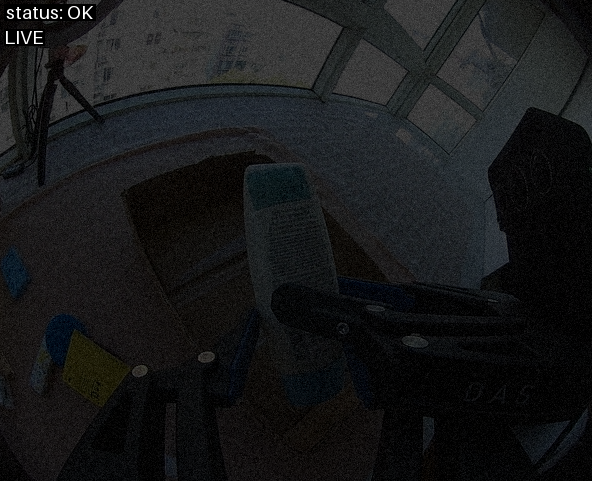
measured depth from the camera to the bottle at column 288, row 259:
108 mm.
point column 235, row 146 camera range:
367 mm.
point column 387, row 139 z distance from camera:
740 mm.
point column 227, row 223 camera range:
260 mm.
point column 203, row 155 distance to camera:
326 mm.
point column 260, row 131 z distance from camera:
414 mm.
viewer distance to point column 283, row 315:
96 mm.
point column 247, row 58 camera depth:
478 mm.
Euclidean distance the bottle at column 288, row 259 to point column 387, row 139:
807 mm.
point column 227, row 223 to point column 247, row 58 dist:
531 mm.
